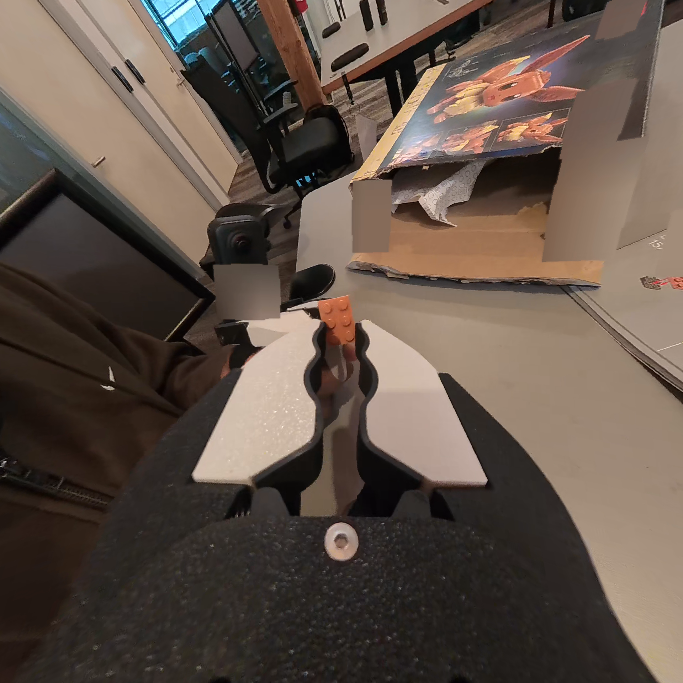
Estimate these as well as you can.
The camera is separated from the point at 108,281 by 20.2 inches.
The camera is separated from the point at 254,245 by 10.0 inches.
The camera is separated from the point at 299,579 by 1.8 inches.
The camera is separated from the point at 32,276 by 11.7 inches.
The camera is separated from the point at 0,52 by 60.0 inches.
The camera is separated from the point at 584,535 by 6.7 inches.
